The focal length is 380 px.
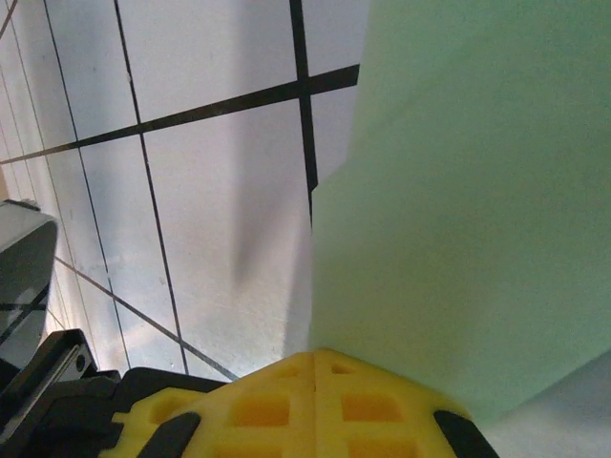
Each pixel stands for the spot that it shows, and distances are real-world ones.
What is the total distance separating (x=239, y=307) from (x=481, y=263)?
3.50 inches

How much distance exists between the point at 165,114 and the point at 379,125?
0.10 metres

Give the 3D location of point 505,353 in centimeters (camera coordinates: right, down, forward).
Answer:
(3.6, 2.1, 6.6)

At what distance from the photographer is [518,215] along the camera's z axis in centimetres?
6.0

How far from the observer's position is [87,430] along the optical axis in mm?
99

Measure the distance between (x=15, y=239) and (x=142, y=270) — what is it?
0.412ft

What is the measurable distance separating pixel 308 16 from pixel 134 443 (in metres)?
0.11

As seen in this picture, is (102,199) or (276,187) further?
(102,199)

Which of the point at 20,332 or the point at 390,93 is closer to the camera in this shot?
the point at 390,93

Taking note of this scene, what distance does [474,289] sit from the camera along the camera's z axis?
2.67 inches

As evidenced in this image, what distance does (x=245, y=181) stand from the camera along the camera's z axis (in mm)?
113

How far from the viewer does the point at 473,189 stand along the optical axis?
2.55 inches

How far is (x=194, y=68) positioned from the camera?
11.8 centimetres

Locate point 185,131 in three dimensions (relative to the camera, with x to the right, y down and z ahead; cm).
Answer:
(-4.2, -3.6, 13.1)

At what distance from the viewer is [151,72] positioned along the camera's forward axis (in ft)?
0.46

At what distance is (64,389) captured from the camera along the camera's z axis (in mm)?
110

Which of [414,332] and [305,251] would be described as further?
[305,251]

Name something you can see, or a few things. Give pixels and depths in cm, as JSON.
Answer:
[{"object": "paper", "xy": [478, 210], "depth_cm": 6.5}]
